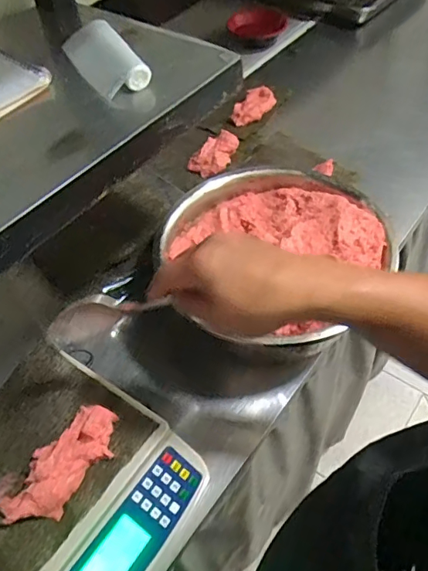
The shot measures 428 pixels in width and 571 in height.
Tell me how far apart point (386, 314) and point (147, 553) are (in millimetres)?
339

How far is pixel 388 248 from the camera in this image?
23.10 inches

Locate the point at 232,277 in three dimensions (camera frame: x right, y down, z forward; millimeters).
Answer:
(15, -6, 377)

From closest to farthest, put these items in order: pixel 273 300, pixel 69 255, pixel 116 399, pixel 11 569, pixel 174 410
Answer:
pixel 273 300
pixel 11 569
pixel 116 399
pixel 174 410
pixel 69 255

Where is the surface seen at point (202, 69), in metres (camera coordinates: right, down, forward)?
(-0.012, -0.237, 0.544)

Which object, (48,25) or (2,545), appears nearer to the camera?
(2,545)

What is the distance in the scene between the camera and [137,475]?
0.502 meters

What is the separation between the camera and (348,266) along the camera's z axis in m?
0.390

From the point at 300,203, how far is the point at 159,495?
0.403 meters

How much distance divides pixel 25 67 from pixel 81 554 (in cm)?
48.8

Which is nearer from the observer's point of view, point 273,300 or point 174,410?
point 273,300

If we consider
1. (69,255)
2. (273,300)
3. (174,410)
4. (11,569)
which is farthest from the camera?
(69,255)

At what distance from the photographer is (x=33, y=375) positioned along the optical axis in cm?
56.7

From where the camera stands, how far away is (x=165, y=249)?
0.614m

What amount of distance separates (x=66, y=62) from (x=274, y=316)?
1.184 feet

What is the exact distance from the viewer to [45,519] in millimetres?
464

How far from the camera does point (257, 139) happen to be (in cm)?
90.5

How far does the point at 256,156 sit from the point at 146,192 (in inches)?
9.32

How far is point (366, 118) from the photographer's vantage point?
3.878ft

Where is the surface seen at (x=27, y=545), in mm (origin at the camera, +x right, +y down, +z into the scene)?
(-175, 243, 453)

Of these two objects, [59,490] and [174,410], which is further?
[174,410]

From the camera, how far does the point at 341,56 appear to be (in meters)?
1.267

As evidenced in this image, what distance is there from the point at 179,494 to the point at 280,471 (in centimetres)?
38.8
